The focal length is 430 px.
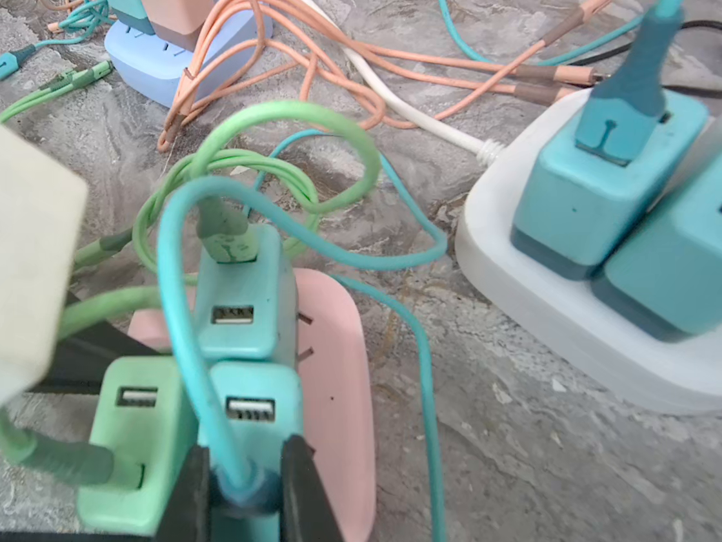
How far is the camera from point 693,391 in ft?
0.54

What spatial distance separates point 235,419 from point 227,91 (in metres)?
0.20

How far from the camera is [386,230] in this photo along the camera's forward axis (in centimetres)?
21.9

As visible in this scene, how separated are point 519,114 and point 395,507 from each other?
18.2cm

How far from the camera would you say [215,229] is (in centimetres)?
11.0

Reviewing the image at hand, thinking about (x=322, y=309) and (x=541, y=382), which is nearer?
(x=322, y=309)

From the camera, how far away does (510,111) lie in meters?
0.25

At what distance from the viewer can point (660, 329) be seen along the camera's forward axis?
6.30 inches

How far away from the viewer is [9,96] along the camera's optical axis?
0.897 ft

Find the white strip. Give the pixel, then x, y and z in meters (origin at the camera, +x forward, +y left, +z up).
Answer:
(648, 376), at (0.168, -0.082, -0.028)

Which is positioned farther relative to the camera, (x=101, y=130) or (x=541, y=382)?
(x=101, y=130)

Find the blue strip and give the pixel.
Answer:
(141,71)

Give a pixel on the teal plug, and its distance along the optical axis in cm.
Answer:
(255,504), 8.9 cm

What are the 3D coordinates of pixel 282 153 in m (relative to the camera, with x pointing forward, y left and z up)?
(0.240, 0.045, 0.062)

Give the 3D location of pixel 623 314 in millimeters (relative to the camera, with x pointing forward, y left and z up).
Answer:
(166, -77, -11)

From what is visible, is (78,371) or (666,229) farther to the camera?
(666,229)

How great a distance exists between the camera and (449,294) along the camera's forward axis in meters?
0.21

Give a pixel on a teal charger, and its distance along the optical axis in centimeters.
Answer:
[250, 410], 10.5 centimeters

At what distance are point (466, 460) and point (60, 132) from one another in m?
0.30

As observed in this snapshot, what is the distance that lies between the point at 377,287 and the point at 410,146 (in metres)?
0.08

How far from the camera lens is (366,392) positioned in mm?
150
